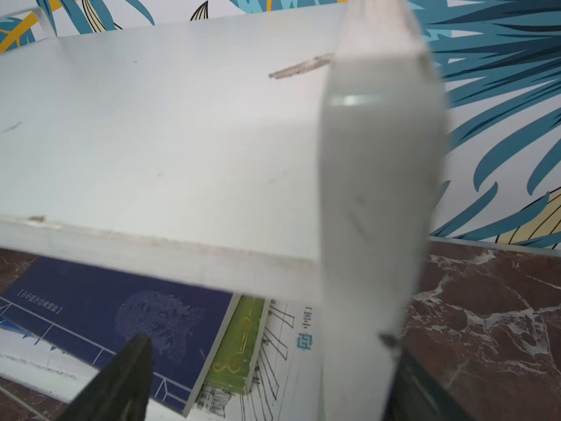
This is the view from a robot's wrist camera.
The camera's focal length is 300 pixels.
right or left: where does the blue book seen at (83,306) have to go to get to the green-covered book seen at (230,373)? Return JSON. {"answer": "right"}
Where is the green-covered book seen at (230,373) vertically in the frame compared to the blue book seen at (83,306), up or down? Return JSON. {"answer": "down"}
